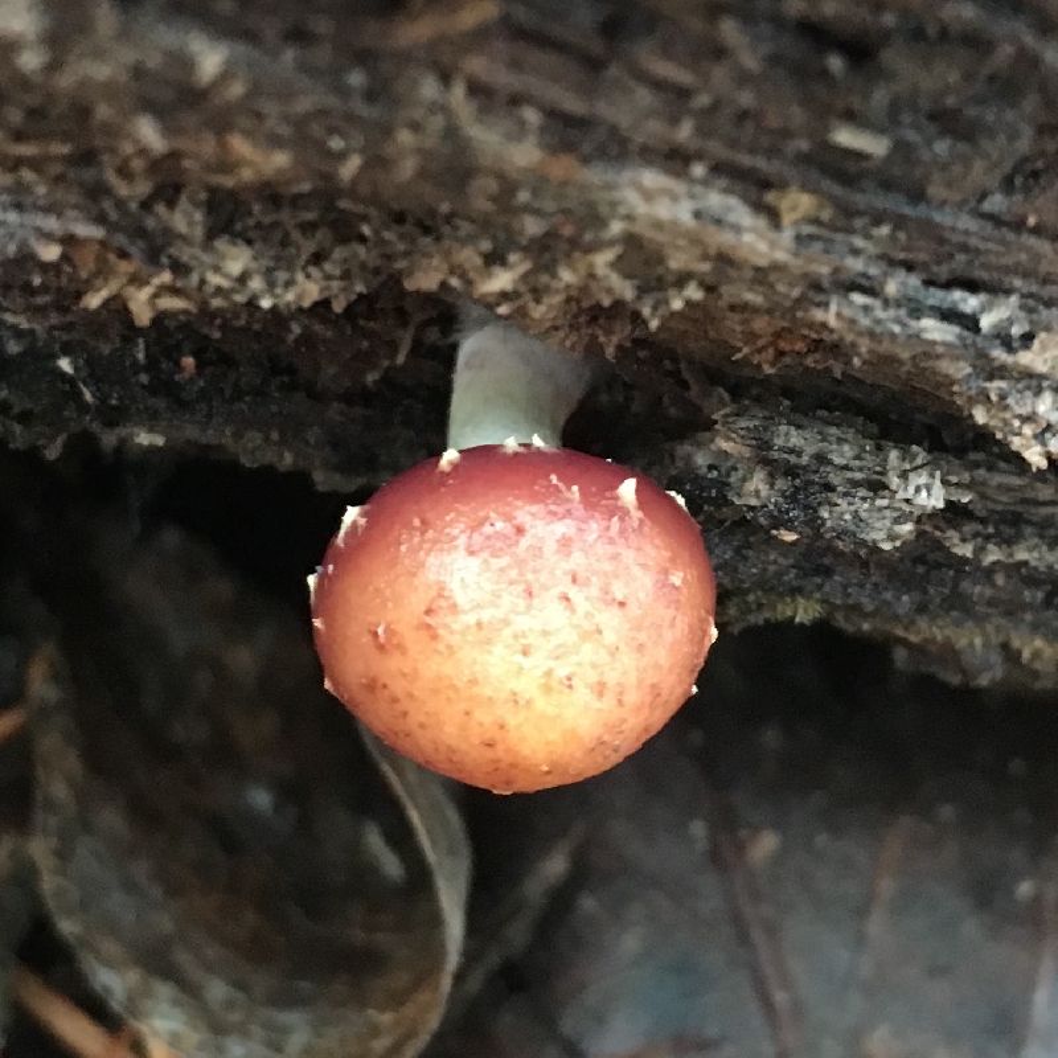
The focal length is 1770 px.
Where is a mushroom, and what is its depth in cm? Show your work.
Pixel: (516, 587)
Edges: (512, 790), (516, 329)
Size in pixels = √((516 − 512)² + (790 − 329)²) = 461 px
True size ≈ 3.2 cm
Depth = focal length × true size / size in pixels = 1770 × 3.2 / 461 = 12.3 cm
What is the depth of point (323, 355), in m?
0.14
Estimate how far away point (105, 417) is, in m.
0.15
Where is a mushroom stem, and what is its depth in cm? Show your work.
Pixel: (512, 388)
Edges: (452, 394), (590, 378)
Size in pixels = √((590 − 452)² + (394 − 378)²) = 139 px
True size ≈ 1.1 cm
Depth = focal length × true size / size in pixels = 1770 × 1.1 / 139 = 14.0 cm
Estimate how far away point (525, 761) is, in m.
0.12
